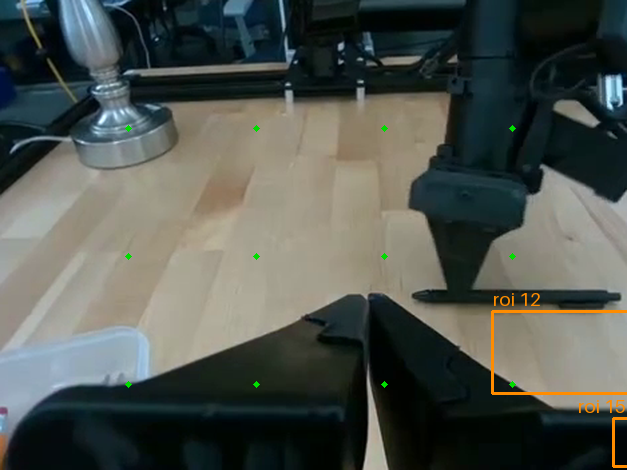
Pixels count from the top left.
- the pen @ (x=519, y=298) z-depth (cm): 31.5
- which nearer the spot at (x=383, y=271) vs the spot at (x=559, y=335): spot at (x=559, y=335)
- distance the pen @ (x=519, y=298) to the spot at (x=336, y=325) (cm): 27.8
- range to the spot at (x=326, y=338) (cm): 7.5
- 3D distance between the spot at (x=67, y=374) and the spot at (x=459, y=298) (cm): 27.2
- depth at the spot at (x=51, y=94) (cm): 339.0
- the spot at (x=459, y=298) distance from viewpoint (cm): 31.9
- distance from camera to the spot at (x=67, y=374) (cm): 27.2
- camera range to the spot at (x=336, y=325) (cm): 8.1
